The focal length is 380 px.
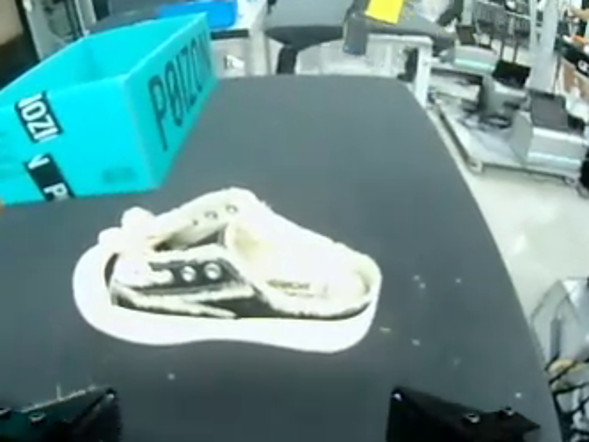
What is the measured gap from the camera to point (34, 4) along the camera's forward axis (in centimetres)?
271.6

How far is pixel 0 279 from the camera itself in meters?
0.346

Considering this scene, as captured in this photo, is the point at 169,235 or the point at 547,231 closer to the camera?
the point at 169,235

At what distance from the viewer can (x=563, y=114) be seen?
5.308 feet

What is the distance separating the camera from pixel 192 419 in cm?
23.9

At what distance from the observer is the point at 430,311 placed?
0.310m

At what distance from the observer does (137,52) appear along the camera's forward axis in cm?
69.5

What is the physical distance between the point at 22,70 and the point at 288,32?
336.1cm

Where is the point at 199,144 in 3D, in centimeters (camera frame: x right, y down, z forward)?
(-13.8, -11.6, 53.9)

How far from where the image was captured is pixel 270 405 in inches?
9.80

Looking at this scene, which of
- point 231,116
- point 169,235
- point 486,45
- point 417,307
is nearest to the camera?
point 169,235

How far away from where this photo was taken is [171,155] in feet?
1.631

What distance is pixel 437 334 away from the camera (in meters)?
0.292

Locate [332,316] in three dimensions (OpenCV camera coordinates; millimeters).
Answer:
(28, 68, 260)

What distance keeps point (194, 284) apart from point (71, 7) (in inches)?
163.35

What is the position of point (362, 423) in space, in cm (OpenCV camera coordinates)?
(5.2, 14.2, 23.7)

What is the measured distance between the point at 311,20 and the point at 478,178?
1.122 m

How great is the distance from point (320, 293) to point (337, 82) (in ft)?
1.837

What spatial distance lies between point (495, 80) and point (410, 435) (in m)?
2.553

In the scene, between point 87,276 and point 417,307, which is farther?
point 417,307

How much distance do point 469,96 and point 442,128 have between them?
0.733 metres

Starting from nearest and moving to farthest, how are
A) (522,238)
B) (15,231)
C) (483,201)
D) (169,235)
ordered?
(169,235)
(15,231)
(522,238)
(483,201)

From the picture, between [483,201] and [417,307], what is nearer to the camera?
[417,307]
